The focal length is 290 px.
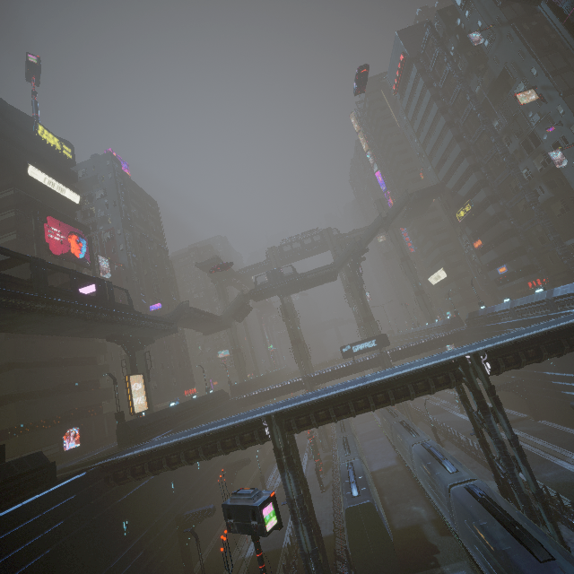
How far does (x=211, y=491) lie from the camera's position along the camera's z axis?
1294 inches

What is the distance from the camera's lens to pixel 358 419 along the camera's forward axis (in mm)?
64625

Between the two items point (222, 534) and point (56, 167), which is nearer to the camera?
point (222, 534)

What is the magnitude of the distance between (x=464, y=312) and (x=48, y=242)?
77.9 m

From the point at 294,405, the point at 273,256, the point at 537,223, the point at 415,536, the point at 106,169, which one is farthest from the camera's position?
the point at 273,256

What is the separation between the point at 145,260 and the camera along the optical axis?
55.3 meters

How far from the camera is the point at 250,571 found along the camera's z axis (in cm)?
2333

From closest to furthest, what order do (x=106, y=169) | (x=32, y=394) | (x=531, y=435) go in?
1. (x=32, y=394)
2. (x=531, y=435)
3. (x=106, y=169)

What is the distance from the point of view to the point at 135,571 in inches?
796

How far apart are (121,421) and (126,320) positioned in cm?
948

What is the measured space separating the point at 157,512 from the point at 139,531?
2415 mm

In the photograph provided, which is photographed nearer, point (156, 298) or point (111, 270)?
point (111, 270)

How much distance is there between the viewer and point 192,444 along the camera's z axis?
19516 millimetres

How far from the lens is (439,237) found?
7012 cm

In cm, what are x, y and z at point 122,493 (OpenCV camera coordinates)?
(-1216, 1527, 2120)

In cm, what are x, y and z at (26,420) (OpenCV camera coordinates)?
(-2410, 1232, 2655)

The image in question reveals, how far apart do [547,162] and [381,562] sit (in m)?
47.1

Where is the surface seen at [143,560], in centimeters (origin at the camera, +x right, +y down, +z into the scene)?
(-1057, 2012, 2108)

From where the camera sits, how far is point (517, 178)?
42.2m

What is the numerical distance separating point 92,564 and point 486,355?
91.2 feet

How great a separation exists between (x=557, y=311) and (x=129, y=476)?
3893 cm

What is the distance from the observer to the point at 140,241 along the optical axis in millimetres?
56500

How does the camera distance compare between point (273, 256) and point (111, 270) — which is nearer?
point (111, 270)
